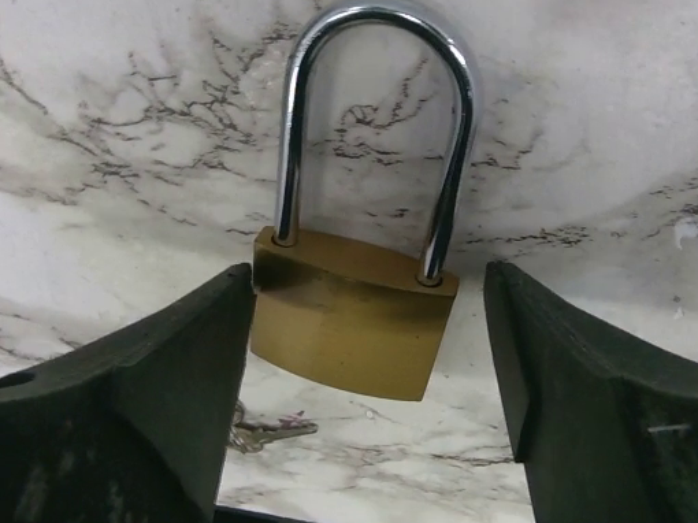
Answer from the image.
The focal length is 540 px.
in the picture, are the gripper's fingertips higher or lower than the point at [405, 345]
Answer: In the picture, the gripper's fingertips appear higher than the point at [405, 345].
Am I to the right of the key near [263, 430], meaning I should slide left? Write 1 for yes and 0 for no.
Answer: 1
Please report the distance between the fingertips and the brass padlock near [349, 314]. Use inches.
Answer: About 0.5 in from the brass padlock near [349, 314].
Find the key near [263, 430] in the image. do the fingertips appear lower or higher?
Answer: The fingertips are higher in the image.
